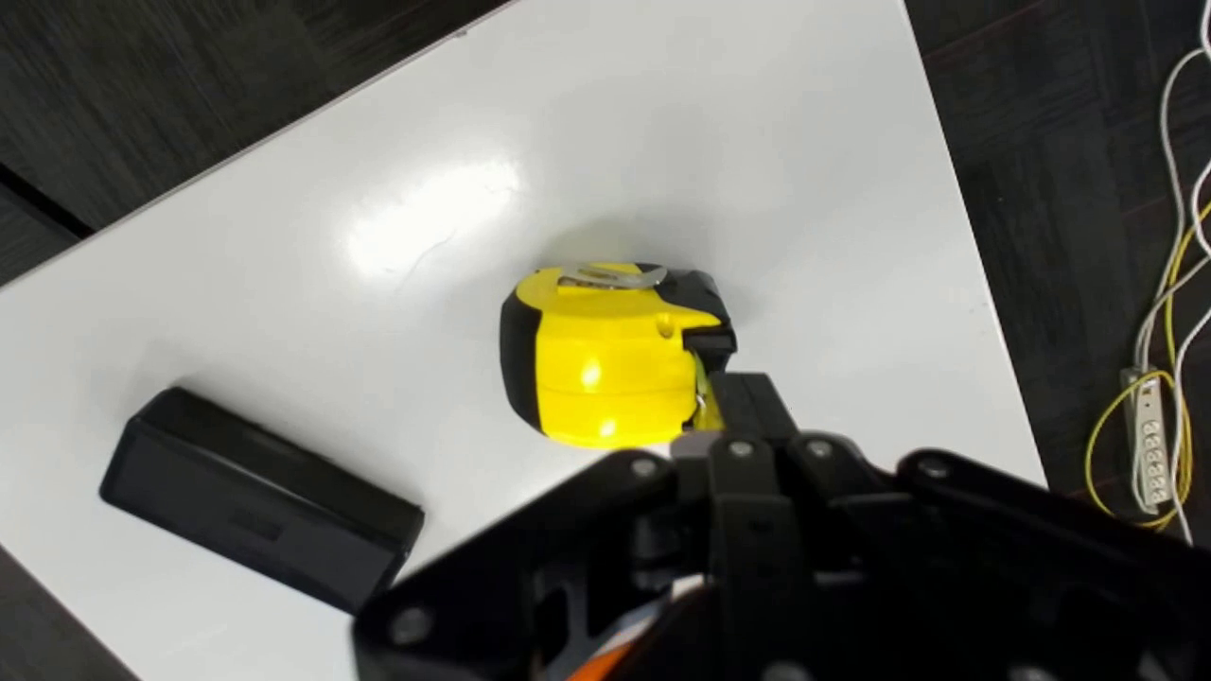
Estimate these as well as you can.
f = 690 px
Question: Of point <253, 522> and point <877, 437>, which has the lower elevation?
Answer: point <877, 437>

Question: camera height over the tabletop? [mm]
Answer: 262 millimeters

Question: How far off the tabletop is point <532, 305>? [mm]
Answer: 63 millimeters

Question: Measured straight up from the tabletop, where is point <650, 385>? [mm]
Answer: 82 millimeters

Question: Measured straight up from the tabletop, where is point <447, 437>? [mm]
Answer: 0 millimeters

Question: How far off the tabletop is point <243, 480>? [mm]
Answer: 27 millimeters

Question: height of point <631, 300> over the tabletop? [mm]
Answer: 64 millimeters

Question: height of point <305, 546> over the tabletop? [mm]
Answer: 29 millimeters

